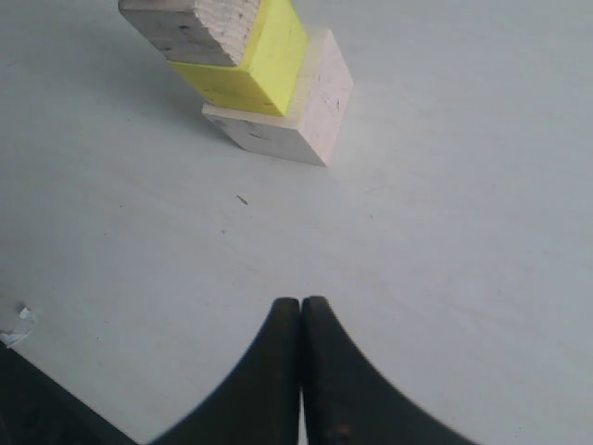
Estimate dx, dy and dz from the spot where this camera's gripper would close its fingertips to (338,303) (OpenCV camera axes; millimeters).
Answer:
(31, 43, 228)

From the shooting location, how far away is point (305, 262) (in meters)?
0.37

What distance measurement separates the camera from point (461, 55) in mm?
364

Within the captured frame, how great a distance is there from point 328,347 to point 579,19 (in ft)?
1.19

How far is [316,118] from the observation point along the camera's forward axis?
335 mm

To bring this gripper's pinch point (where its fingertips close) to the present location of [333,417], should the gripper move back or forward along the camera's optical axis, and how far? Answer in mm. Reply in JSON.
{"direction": "back", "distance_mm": 53}

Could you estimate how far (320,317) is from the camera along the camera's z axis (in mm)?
103

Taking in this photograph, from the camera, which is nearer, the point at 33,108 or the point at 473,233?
the point at 473,233

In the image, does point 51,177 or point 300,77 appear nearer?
point 300,77

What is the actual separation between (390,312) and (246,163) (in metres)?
0.18

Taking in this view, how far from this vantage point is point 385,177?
361mm

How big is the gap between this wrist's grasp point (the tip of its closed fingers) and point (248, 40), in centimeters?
19.6

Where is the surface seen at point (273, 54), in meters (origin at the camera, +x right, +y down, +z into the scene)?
(-0.013, -0.092, 0.283)

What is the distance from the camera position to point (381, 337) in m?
0.33

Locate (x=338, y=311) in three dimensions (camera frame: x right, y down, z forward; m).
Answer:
(0.033, 0.082, 0.347)

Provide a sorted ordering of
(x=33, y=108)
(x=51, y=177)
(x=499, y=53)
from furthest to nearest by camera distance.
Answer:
(x=33, y=108) > (x=51, y=177) > (x=499, y=53)

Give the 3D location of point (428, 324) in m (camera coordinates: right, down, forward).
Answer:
(0.094, 0.086, 0.323)

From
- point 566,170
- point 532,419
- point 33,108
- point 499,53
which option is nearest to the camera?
point 532,419

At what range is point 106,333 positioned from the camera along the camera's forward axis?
0.41m

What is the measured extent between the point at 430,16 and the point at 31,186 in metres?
0.43

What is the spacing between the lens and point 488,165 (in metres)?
0.34

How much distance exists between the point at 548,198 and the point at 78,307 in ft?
1.34

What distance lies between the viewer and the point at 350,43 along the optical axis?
40.3 cm

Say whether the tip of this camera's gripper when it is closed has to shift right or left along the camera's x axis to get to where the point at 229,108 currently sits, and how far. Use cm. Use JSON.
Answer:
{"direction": "left", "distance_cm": 4.9}

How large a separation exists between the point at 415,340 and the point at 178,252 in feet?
0.71

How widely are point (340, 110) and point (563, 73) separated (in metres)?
0.16

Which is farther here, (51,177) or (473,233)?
(51,177)
